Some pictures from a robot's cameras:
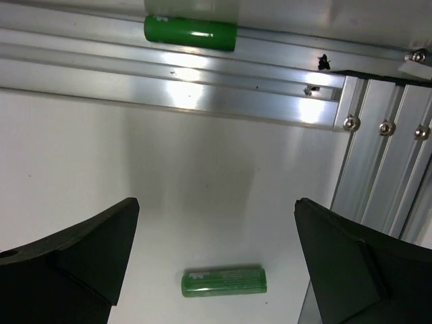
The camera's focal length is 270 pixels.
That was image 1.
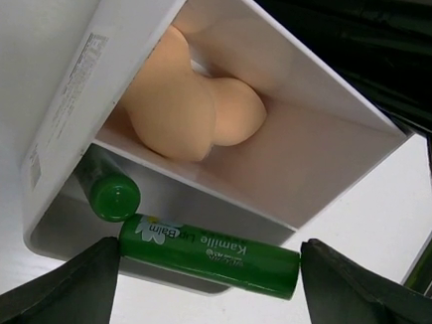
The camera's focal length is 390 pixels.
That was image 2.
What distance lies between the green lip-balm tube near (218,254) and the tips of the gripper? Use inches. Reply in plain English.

Around 0.6 inches to the green lip-balm tube near (218,254).

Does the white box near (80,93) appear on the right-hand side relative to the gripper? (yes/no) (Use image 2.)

No

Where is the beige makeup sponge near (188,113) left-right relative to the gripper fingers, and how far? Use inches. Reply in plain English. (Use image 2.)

Roughly 0.3 inches to the left for the beige makeup sponge near (188,113).

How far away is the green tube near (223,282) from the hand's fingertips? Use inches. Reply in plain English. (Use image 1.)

Looks like 3.9 inches.

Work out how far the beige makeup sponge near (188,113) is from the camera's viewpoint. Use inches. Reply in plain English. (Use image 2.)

Close to 5.7 inches.

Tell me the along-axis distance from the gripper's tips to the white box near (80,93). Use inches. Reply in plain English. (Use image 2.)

1.4 inches.

